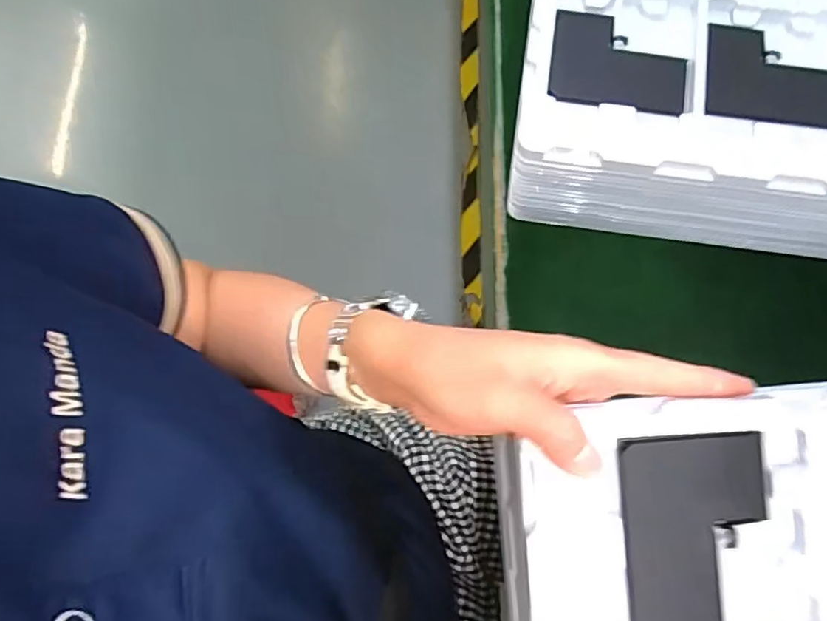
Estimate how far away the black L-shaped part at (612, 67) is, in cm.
37.4
